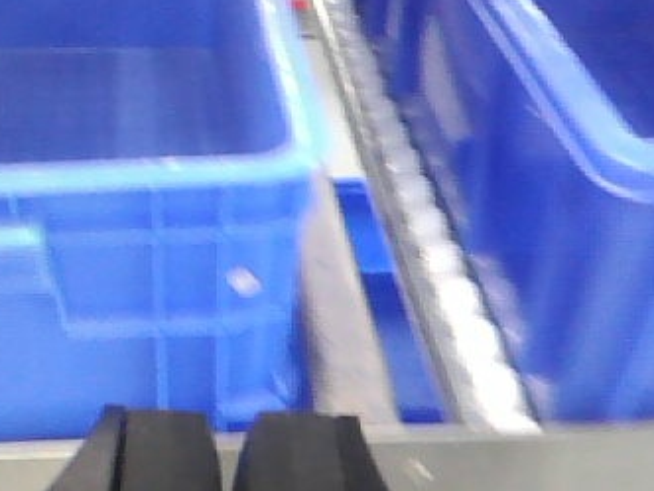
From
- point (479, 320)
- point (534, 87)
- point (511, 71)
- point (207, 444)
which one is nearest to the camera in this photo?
point (207, 444)

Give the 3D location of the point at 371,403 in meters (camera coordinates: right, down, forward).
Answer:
(0.020, 0.074, 0.460)

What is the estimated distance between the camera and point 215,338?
0.408m

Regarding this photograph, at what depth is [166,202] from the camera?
1.163 ft

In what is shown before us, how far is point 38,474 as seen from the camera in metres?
0.422

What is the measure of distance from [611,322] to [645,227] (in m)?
0.053

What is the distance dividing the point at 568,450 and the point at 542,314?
0.064 meters

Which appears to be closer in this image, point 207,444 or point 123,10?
point 207,444

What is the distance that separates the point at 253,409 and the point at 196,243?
0.335 feet

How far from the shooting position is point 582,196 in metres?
0.426

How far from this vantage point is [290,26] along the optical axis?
1.501 ft

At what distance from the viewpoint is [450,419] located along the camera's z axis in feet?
1.686

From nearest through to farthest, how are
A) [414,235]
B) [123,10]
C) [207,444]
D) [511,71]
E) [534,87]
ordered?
[207,444]
[534,87]
[511,71]
[414,235]
[123,10]

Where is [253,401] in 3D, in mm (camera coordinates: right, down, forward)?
(-33, 70, 436)

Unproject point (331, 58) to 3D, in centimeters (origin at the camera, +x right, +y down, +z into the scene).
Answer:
(0.3, -15.4, 81.1)

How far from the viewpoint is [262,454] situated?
112 mm

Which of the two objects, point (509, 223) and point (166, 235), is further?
point (509, 223)

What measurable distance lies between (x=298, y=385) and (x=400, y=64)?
315mm

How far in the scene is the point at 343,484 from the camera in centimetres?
10.8

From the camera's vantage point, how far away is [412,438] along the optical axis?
1.478ft

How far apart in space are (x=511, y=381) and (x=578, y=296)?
0.288 ft

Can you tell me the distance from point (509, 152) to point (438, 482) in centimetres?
16.5
